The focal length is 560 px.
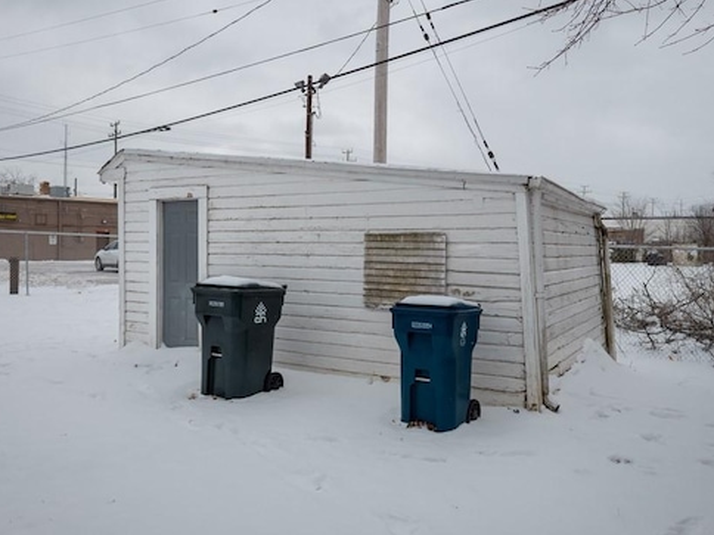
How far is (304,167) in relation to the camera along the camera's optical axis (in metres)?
6.55

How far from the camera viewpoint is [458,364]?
4810 millimetres

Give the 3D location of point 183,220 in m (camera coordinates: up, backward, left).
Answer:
(0.64, -7.64, 2.36)

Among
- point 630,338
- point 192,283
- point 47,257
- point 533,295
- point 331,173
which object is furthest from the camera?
point 47,257

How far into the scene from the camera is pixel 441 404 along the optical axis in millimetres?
4754

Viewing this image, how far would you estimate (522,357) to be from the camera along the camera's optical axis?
533cm

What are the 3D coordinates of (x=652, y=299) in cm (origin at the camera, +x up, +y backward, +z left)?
(-53, -916, -483)

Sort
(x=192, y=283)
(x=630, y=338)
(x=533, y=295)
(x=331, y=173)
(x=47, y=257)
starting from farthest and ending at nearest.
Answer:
1. (x=47, y=257)
2. (x=630, y=338)
3. (x=192, y=283)
4. (x=331, y=173)
5. (x=533, y=295)

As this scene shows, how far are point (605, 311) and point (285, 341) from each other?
4.70 m

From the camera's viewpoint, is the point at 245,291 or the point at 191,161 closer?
the point at 245,291

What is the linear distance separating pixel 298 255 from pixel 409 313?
7.35ft

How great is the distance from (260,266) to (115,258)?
1856 centimetres

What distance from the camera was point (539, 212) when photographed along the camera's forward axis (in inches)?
213

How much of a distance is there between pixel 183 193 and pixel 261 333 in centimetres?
262

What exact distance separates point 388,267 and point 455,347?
61.9 inches

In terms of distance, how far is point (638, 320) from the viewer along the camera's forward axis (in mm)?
9226

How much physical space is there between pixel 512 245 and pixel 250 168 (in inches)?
133

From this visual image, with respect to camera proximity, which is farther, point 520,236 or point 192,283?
point 192,283

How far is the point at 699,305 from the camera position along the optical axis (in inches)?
335

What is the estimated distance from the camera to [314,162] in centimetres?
646

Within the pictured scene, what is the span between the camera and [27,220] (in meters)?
33.7

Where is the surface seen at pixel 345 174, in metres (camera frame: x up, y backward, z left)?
(1.04, -6.28, 0.13)

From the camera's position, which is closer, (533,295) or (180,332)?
(533,295)
